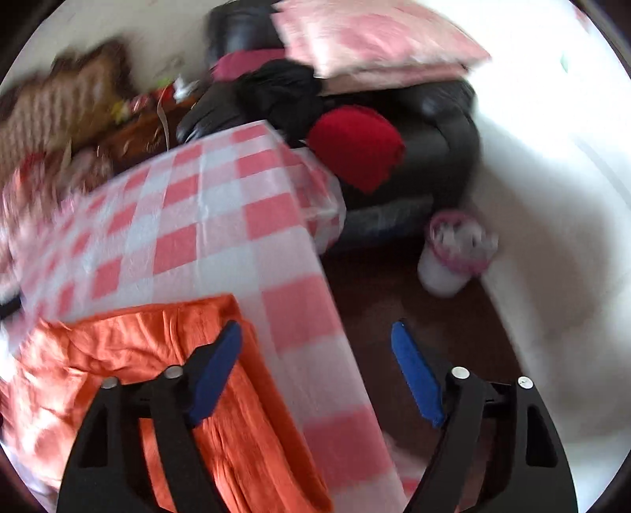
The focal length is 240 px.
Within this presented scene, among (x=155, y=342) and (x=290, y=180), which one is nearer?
(x=155, y=342)

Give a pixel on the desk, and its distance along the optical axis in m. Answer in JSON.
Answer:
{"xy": [221, 221], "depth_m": 0.245}

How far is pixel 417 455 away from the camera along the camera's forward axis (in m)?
0.534

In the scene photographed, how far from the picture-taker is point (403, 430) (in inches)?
23.20

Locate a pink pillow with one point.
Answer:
(375,40)

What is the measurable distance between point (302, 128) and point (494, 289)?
833 millimetres

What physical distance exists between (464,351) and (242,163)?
33.49 inches

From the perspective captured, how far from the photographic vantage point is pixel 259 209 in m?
0.250

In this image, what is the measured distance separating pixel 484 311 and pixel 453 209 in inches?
15.93

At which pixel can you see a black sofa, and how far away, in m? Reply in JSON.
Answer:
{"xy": [434, 150], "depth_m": 0.564}

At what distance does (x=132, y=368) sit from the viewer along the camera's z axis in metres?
0.130

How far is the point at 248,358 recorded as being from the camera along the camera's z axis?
0.471ft

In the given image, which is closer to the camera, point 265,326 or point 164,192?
point 265,326

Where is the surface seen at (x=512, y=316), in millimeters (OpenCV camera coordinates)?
(696, 196, 645)

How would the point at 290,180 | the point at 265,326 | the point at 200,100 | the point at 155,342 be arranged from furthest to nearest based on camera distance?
the point at 200,100 > the point at 290,180 > the point at 265,326 > the point at 155,342

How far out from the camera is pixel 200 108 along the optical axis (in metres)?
0.527

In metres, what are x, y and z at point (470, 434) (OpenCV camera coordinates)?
(0.040, 0.045, 0.042)

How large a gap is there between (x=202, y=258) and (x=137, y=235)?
0.126 meters

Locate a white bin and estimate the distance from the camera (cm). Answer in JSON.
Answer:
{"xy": [446, 268], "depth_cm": 67.8}

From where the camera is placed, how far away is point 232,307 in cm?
16.1

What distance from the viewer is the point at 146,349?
0.136 m
